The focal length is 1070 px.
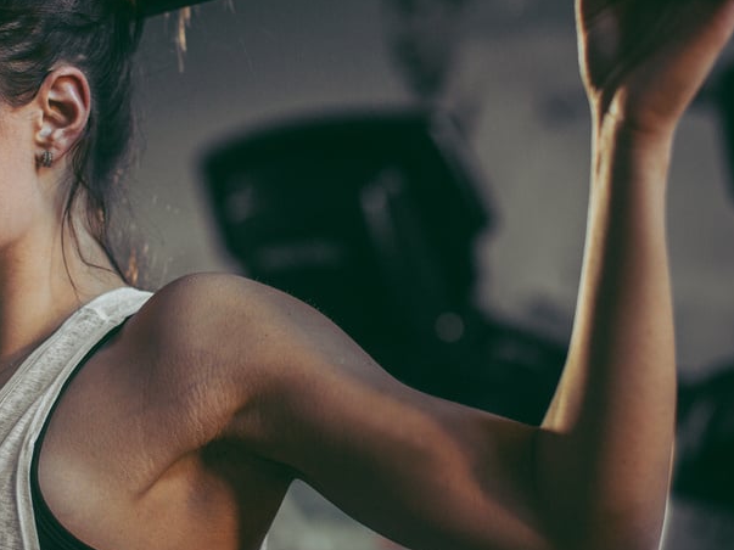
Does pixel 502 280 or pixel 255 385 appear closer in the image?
pixel 255 385

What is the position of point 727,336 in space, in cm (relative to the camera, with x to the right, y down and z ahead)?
(102, 18, 318)

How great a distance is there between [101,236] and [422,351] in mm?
739

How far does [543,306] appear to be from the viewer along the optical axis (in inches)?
112

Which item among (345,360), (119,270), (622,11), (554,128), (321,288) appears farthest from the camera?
(554,128)

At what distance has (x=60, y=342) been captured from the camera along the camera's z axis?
0.66 metres

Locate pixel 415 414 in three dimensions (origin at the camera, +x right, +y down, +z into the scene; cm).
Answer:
(2, 7, 53)

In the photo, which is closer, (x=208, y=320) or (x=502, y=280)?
(x=208, y=320)

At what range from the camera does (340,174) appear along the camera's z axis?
1357 mm

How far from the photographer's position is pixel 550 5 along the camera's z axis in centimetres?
313

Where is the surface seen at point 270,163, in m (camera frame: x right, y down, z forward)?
(-0.12, -0.14, 1.37)

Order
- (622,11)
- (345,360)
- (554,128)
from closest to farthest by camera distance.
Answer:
1. (622,11)
2. (345,360)
3. (554,128)

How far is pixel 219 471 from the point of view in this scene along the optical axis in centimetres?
64

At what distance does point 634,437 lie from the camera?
0.47 meters

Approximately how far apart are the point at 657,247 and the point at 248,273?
3.33 feet

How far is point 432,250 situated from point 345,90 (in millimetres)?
1137

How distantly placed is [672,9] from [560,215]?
283 centimetres

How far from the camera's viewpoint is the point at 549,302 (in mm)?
3093

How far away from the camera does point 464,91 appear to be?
330 centimetres

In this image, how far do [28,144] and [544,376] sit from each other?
101 centimetres

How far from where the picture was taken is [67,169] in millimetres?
692

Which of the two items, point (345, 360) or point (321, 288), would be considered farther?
point (321, 288)

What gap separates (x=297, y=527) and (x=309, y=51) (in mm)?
2659
